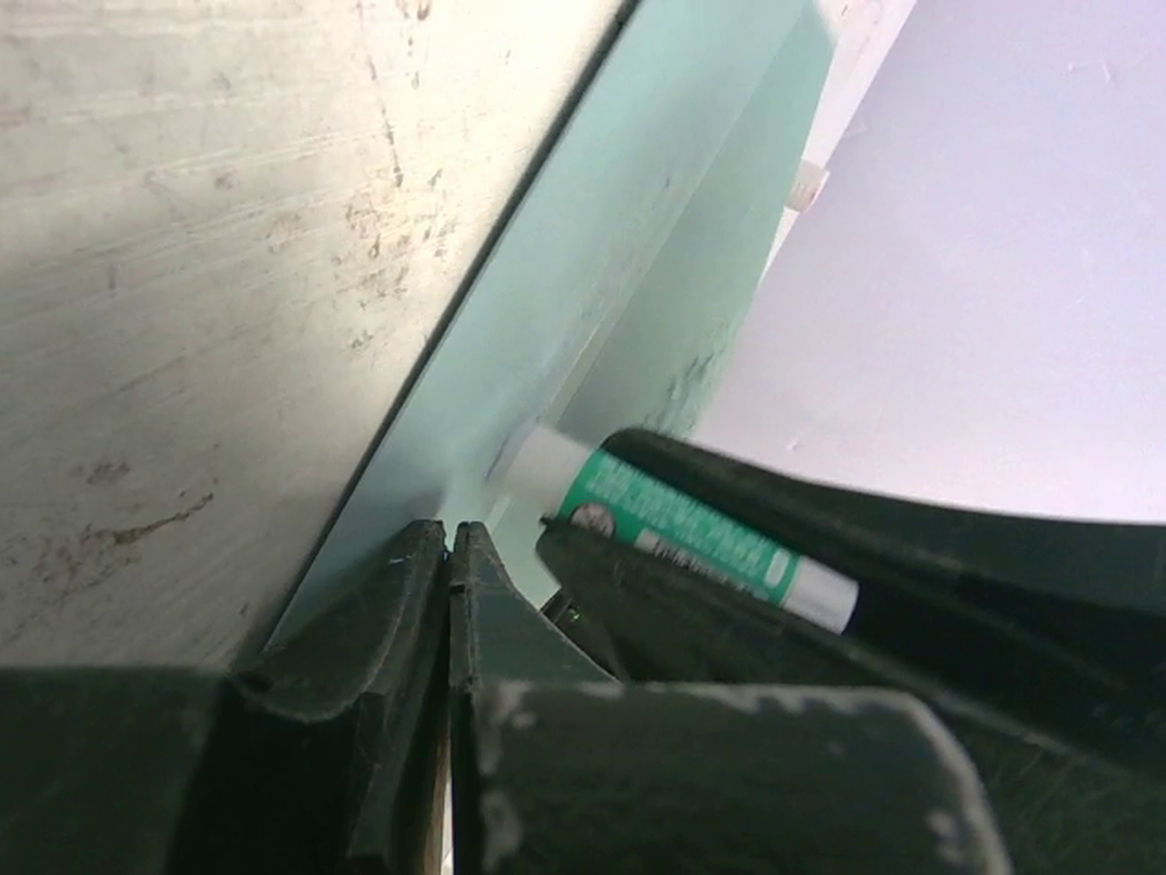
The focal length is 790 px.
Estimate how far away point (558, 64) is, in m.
0.096
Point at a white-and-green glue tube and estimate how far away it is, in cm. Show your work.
Location: (587, 487)
Endpoints: (666, 556), (690, 499)
Apparent size = sqrt((690 - 666)**2 + (556 - 499)**2) = 62 px
True size ~ 1.3 cm
Depth = focal length * true size / apparent size = 790 * 1.3 / 62 = 16.6 cm
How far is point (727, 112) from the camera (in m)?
0.178
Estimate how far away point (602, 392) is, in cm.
21.4
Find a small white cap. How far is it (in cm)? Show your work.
Location: (543, 456)
Endpoints: (518, 500), (557, 432)
Apparent size = sqrt((557 - 518)**2 + (500 - 432)**2) = 78 px
True size ~ 1.7 cm
Depth = focal length * true size / apparent size = 790 * 1.7 / 78 = 17.2 cm
